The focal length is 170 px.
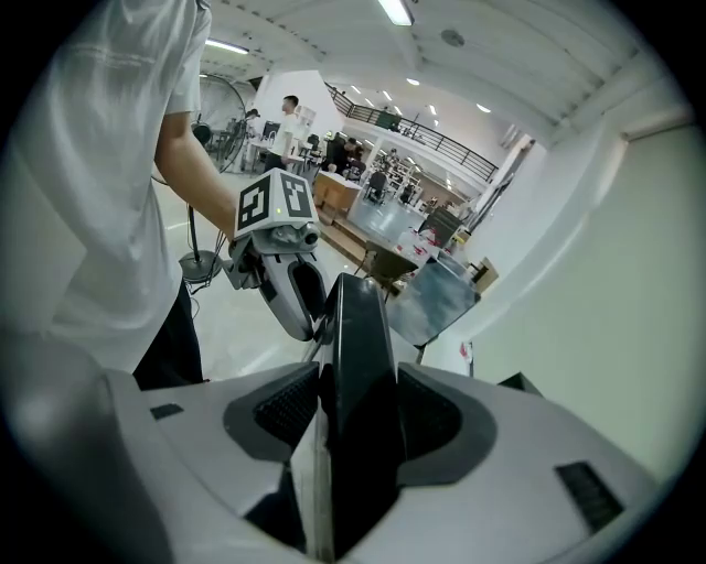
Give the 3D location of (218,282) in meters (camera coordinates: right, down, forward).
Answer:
(-1.208, 0.005, 1.206)

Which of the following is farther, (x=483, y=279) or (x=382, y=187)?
(x=382, y=187)

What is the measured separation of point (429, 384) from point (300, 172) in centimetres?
365.2

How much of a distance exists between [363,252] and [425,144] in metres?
5.70

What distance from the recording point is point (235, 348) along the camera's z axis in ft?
3.09

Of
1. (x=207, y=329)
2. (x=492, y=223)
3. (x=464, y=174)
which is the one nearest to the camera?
(x=207, y=329)

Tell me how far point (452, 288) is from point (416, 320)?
0.45 metres

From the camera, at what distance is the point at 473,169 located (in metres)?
4.41

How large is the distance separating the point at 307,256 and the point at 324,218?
98.86 inches

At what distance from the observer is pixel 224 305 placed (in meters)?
1.11

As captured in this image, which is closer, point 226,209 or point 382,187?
point 226,209

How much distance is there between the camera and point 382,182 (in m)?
3.51

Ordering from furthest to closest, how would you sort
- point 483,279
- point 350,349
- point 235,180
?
point 235,180, point 483,279, point 350,349

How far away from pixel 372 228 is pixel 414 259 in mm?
1279

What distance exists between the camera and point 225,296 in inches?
45.57

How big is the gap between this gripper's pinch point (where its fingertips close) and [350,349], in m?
0.009

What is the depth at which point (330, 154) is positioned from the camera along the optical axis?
8.816 feet

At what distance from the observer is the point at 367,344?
0.12m

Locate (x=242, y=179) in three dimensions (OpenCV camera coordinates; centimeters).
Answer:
(-235.8, -210.8, 267.7)

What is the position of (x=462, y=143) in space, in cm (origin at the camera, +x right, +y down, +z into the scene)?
(365.0, -481.3, 419.9)

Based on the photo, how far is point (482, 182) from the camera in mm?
4402

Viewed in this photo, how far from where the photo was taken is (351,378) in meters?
0.10

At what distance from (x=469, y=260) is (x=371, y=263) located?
145.5cm

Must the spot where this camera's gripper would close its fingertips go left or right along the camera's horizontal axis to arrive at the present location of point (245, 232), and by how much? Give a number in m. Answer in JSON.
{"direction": "left", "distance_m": 0.116}

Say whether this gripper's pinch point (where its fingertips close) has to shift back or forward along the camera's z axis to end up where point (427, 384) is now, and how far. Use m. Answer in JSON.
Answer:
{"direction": "back", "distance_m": 0.026}

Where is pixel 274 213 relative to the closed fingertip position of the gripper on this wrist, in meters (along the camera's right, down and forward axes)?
(-0.078, -0.124, 0.047)

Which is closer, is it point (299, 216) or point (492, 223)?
point (299, 216)
